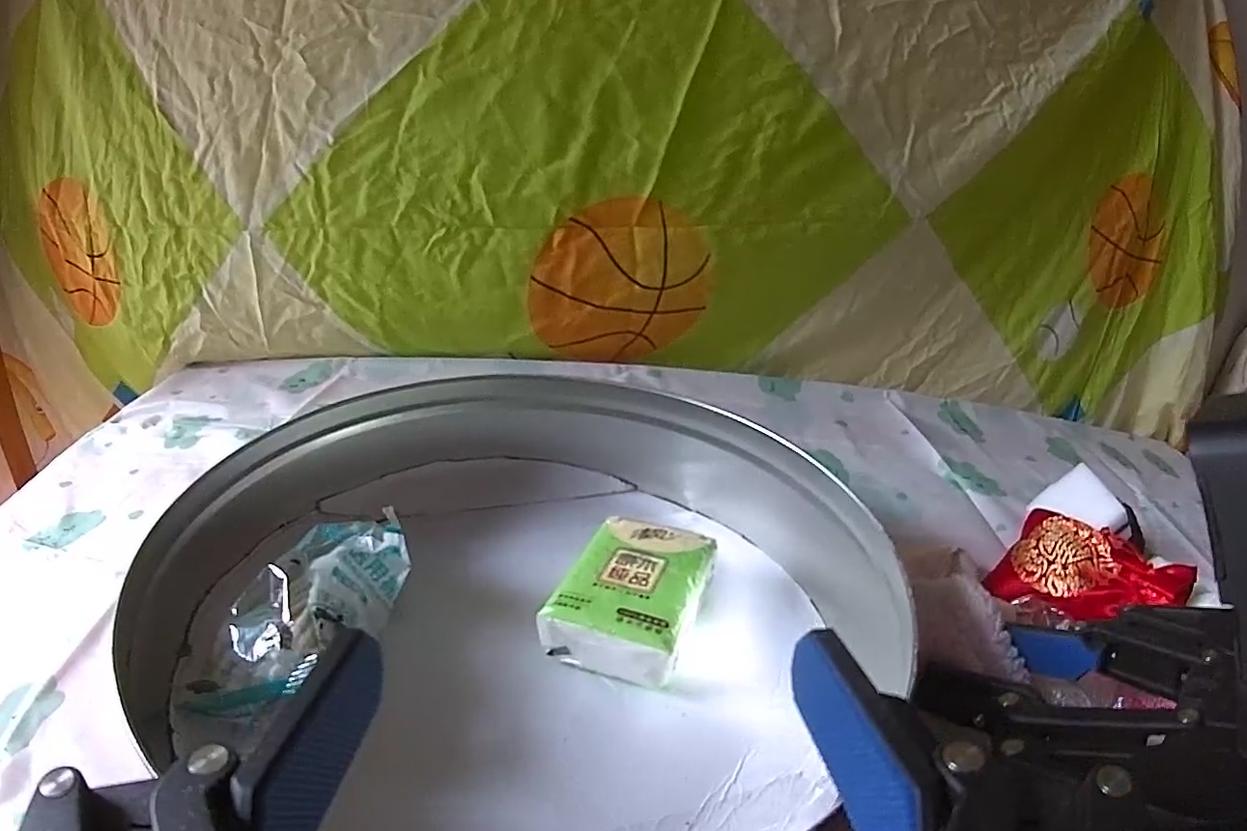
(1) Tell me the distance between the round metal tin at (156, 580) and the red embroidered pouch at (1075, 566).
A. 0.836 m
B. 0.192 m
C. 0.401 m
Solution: C
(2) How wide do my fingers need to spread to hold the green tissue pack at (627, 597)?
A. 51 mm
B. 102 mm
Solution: A
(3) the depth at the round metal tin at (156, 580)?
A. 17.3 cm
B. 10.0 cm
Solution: A
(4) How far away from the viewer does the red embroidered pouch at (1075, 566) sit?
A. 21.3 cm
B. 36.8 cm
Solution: A
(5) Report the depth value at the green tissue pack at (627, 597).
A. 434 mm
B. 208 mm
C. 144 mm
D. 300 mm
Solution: B
